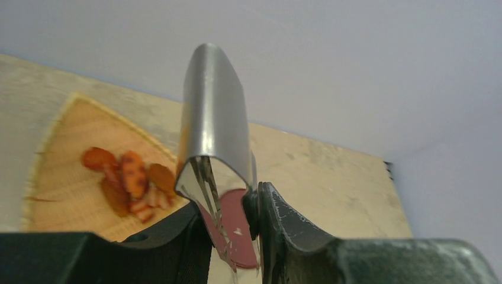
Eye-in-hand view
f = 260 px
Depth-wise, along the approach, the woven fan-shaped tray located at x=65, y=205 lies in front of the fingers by 7.9 centimetres.
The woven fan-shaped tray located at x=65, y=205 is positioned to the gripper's left.
